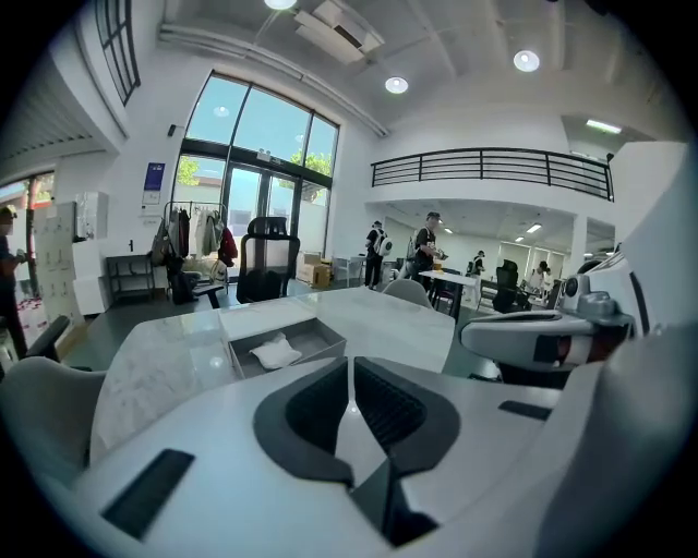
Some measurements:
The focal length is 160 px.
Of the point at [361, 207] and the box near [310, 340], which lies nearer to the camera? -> the box near [310, 340]
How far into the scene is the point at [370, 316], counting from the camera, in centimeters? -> 66.0 cm
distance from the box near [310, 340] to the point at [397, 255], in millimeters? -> 5944 mm
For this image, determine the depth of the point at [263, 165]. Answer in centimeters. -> 273.9 cm
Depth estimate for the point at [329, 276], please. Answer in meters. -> 3.938 m
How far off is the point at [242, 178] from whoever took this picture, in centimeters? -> 257.9 cm
